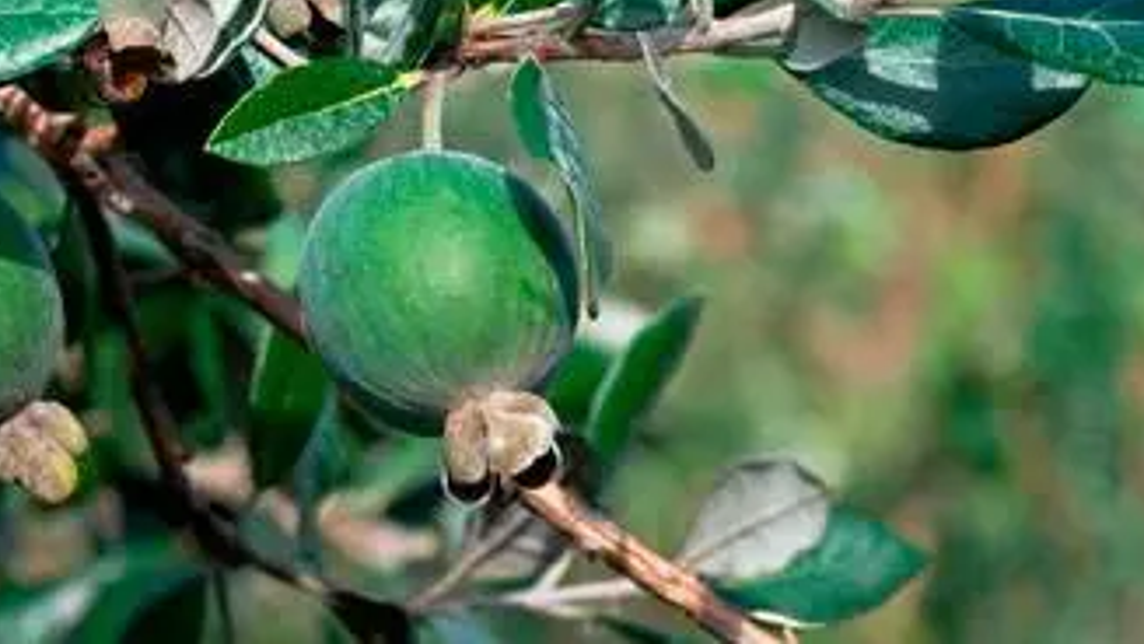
Say how far the point at <449, 334> is from the small unripe fruit at <435, 285>.
Answer: 0.3 inches
I want to know how far the small unripe fruit at <435, 285> is from the camera.
Answer: 25.8 inches
Give an estimate of the distance between the point at <267, 5> and the point at <372, 246>.
Answer: 2.4 inches
Need depth of the point at <1138, 43> from the camera.
Answer: 26.2 inches
please estimate depth for the point at <449, 334>
Answer: 25.7 inches
How far does the point at <372, 246> lie from the point of view of this shot?
Answer: 26.1 inches
